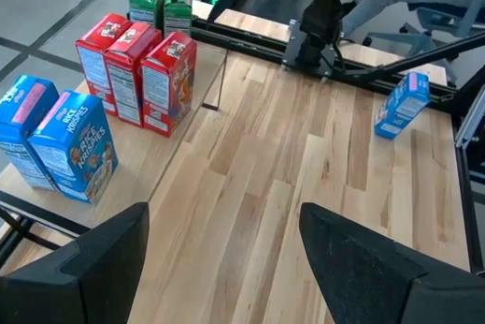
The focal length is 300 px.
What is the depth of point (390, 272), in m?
0.063
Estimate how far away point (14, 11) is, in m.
2.232
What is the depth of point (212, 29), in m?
0.834
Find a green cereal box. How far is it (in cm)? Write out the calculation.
Location: (183, 10)
Endpoints: (164, 15), (191, 15)
Size in the image = 191 − 164 = 27 px
Actual size ≈ 3.7 cm
Distance = focal length × actual size ÷ size in the image = 300 × 3.7 ÷ 27 = 41.1 cm
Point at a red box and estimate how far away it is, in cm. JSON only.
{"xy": [168, 64], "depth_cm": 34.9}
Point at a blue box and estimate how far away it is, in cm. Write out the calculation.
Location: (407, 99)
Endpoints: (390, 94), (415, 116)
Size in the image = √((415 − 390)² + (116 − 94)²) = 33 px
Actual size ≈ 6.8 cm
Distance = focal length × actual size ÷ size in the image = 300 × 6.8 ÷ 33 = 61.8 cm
